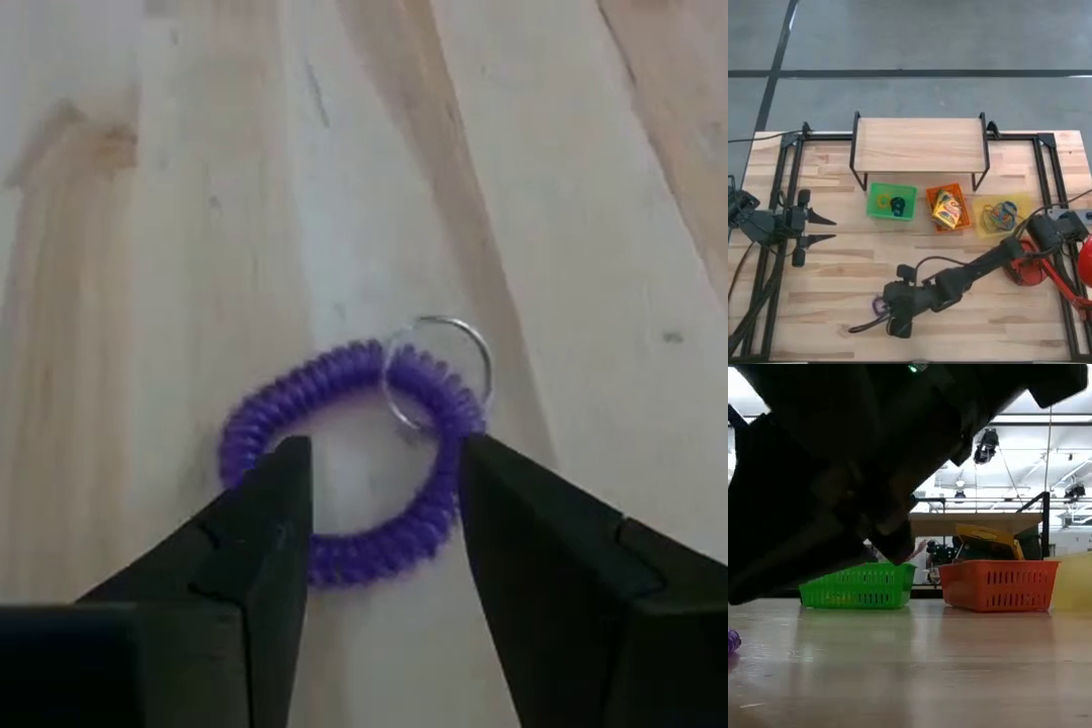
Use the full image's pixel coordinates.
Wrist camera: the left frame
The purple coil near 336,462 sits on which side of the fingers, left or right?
Left
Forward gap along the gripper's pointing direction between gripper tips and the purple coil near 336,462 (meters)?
0.027 meters
